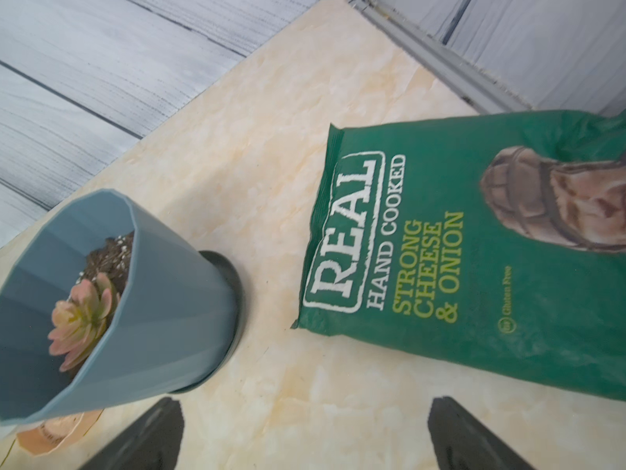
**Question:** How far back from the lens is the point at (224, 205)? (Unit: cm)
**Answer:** Approximately 31 cm

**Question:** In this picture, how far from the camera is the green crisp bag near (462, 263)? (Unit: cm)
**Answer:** Approximately 17 cm

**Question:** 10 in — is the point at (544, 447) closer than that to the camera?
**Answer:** Yes

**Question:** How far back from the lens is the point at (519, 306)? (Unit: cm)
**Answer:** Approximately 15 cm

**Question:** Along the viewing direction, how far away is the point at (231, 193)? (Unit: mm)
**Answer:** Approximately 316 mm

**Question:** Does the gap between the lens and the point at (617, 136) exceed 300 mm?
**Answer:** No

